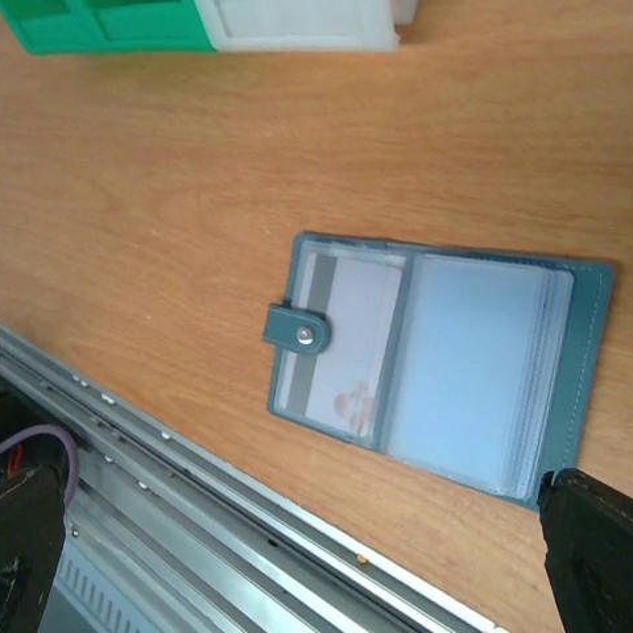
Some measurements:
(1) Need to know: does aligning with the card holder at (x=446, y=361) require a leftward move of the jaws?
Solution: Nope
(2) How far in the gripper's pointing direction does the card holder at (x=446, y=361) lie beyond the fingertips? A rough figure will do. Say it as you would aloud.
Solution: Thirteen centimetres
